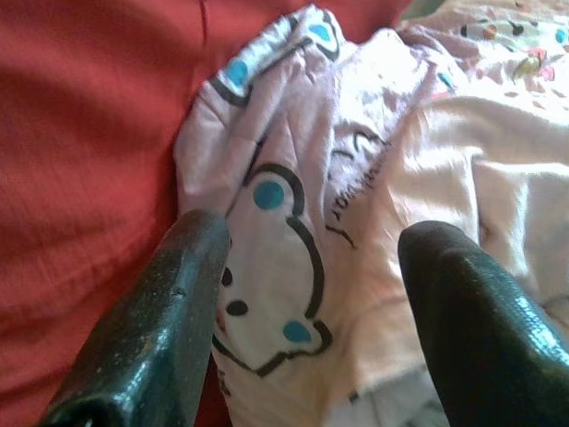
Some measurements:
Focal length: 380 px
the blue-eyed bear located at (275, 269) distance from lens = 0.332 m.
distance from camera to the red pillow located at (71, 178) = 0.218 m.
estimated depth of the spot at (144, 71) = 0.222 m.
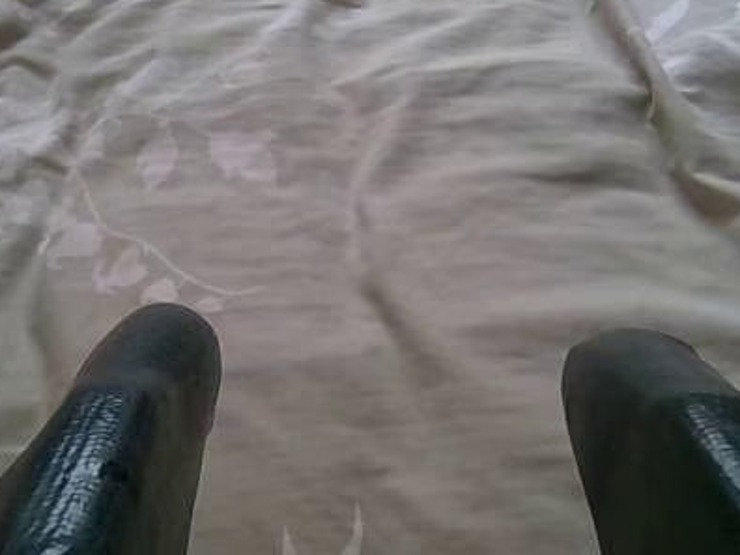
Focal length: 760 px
the beige floral bedsheet located at (350, 148) distance from lens = 0.358 m.
distance from camera to the spot at (361, 305) = 0.307 m.
estimated depth of the spot at (81, 58) = 0.407 m.
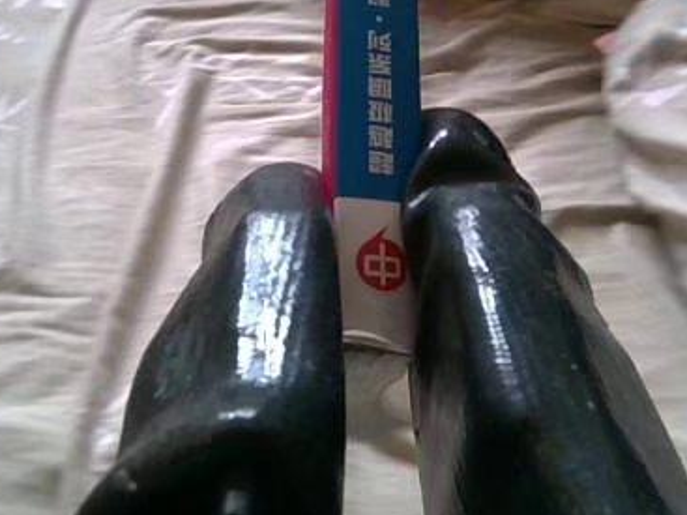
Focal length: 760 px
the spot at (470, 85) distance from lens = 0.701 m.
distance from camera to the spot at (476, 306) = 0.066 m.
estimated depth of the spot at (686, 412) = 0.450 m.
